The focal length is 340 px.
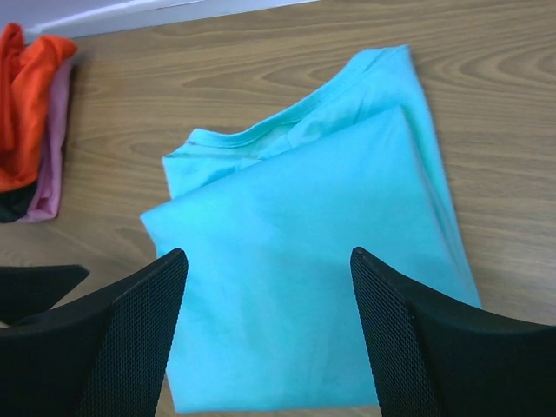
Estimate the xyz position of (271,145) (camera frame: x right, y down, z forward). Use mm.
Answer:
(-7, -51, 270)

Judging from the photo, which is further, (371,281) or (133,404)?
(371,281)

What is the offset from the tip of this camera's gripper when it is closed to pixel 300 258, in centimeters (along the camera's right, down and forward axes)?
(2.0, 1.4, 8.7)

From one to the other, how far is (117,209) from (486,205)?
1.142 feet

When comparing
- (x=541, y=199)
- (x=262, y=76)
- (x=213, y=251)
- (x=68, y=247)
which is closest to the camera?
(x=541, y=199)

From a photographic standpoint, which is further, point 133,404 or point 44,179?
point 44,179

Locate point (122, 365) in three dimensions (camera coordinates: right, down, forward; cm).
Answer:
(-4.2, 4.1, 8.9)

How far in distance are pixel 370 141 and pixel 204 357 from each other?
20.1cm

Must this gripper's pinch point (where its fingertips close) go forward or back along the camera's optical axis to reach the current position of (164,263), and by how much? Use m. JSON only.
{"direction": "back", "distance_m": 0.024}

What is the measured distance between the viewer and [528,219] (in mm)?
194

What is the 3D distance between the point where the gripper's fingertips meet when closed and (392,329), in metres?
0.07

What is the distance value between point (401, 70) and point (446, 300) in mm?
184

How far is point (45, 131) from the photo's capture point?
1.380 ft

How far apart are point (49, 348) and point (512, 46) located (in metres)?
0.27

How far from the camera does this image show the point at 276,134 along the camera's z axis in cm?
27.2

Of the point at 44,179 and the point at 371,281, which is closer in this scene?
the point at 371,281

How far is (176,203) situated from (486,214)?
0.23 m

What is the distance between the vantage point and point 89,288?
0.38 meters

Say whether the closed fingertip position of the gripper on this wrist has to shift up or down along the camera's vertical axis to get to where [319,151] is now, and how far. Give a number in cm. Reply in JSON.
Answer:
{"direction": "up", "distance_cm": 6.1}

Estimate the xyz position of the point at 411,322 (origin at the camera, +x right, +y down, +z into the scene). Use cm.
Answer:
(3.2, 2.7, 8.2)

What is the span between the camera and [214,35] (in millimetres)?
336

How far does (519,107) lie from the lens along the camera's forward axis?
0.20 metres

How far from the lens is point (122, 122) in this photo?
1.280ft

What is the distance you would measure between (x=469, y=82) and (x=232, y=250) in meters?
0.20

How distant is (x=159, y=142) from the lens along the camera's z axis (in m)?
0.35

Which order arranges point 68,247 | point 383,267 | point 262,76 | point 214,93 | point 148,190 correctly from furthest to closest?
point 68,247
point 148,190
point 214,93
point 262,76
point 383,267

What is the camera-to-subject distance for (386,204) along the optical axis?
21.9cm
